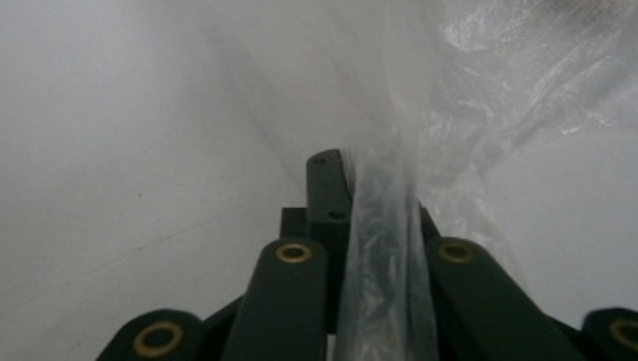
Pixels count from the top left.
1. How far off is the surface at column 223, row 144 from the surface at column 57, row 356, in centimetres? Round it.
Roughly 7 cm in a straight line.
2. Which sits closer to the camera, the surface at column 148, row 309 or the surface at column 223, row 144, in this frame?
Looks like the surface at column 148, row 309.
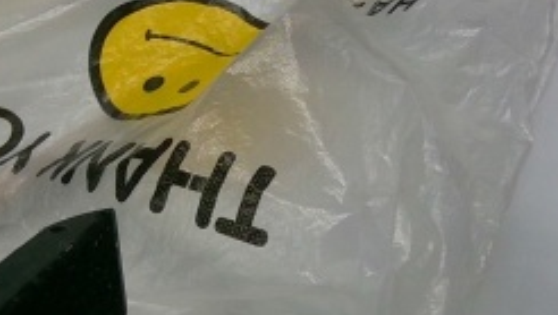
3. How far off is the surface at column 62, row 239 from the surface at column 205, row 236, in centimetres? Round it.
Roughly 8 cm in a straight line.
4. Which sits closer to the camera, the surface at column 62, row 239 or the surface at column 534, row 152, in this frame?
Looks like the surface at column 62, row 239.
